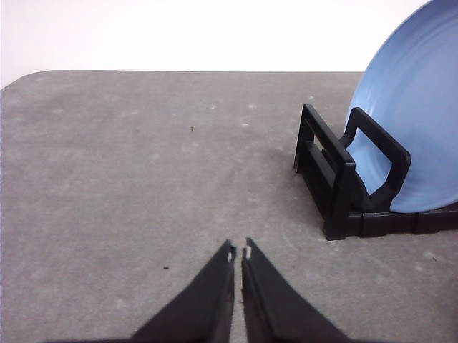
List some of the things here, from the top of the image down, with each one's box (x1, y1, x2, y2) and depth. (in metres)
1. light blue plate: [348, 0, 458, 212]; 0.335 m
2. black dish rack: [294, 104, 458, 240]; 0.261 m

